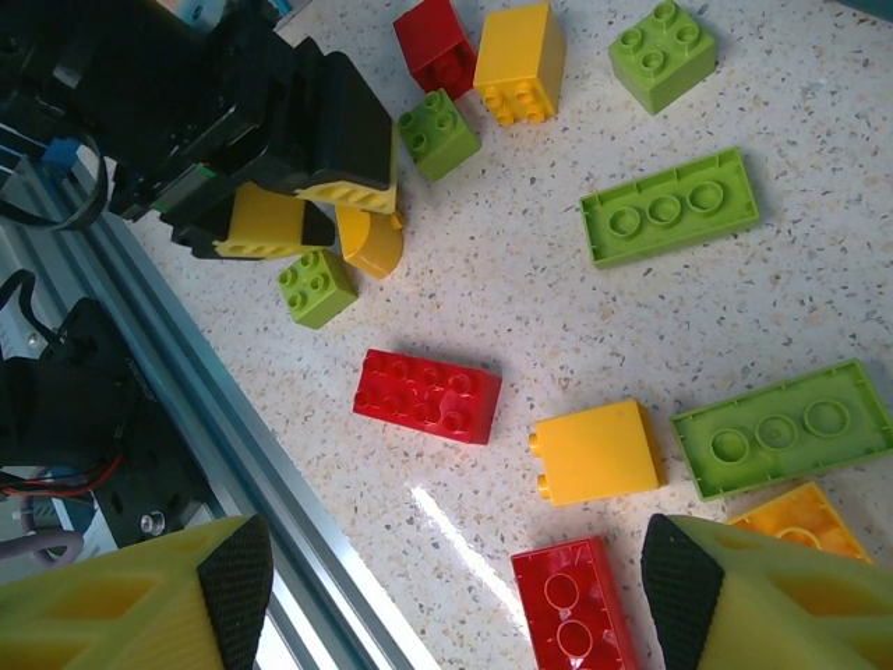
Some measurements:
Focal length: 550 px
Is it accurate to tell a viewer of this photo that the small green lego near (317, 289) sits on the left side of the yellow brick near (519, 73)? yes
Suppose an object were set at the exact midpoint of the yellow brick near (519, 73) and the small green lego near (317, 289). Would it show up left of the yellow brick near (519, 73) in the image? yes
